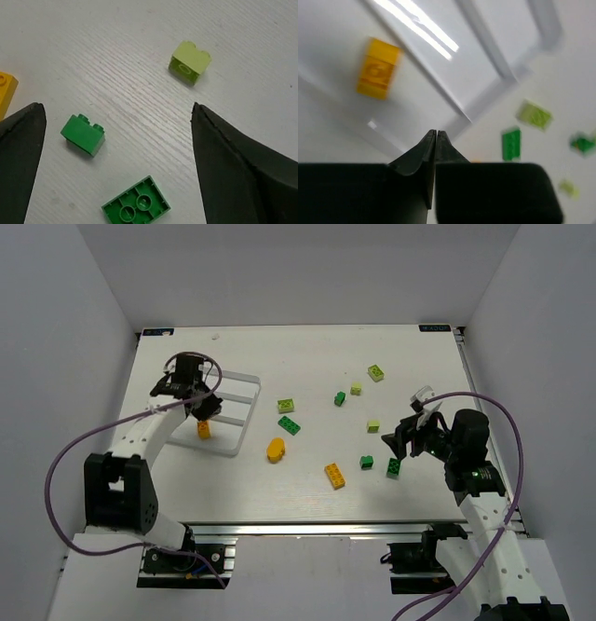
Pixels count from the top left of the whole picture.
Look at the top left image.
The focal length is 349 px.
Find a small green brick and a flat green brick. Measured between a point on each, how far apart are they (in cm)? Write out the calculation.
Small green brick: at (84, 135), depth ≈ 29.4 cm
Flat green brick: at (137, 208), depth ≈ 28.6 cm
Difference in the image plane ≈ 7.4 cm
Depth difference = 29.4 - 28.6 = 0.8 cm
Total distance = √(difference in the image plane² + depth difference²) = √(7.4² + 0.8²) = 7.4 cm
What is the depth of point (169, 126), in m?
0.33
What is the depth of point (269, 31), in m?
0.36
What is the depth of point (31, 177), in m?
0.13
